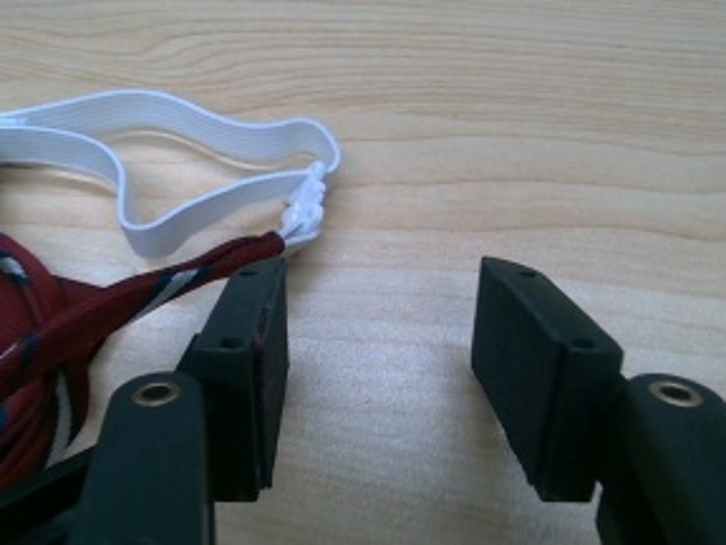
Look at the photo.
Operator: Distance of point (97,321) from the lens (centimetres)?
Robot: 10.0 centimeters.
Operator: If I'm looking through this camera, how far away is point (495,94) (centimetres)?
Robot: 15.9 centimeters.
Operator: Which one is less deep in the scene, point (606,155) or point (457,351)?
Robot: Point (457,351).
